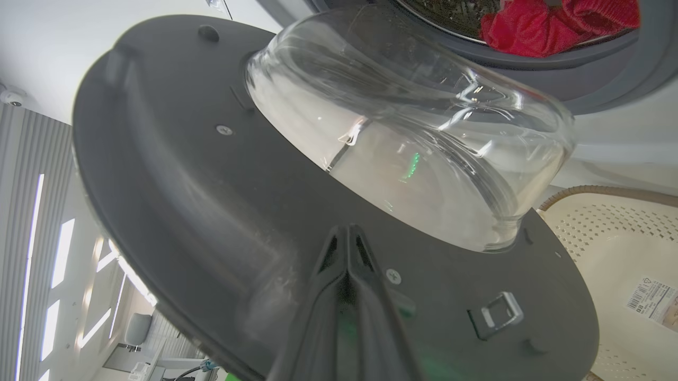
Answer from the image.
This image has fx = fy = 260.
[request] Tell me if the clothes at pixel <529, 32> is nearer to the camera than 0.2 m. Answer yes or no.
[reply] no
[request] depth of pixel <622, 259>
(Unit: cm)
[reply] 39.0 cm
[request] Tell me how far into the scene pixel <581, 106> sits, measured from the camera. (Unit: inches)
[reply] 9.2 in
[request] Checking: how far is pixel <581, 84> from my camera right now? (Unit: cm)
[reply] 22.7 cm
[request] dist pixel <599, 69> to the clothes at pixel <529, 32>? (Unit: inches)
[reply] 3.4 in
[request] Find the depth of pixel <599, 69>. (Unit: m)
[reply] 0.216 m
